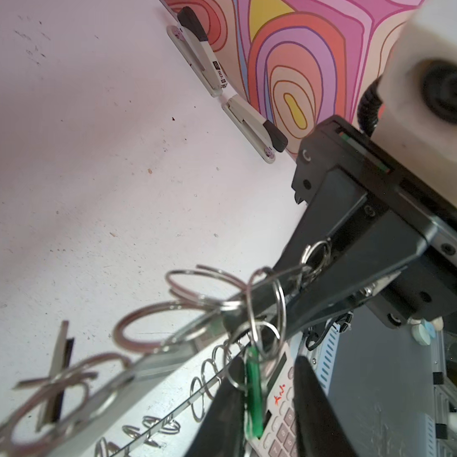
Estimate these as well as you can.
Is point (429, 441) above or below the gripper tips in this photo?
Below.
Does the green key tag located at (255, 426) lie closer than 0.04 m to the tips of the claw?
Yes.
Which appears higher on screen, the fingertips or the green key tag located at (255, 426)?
The fingertips.
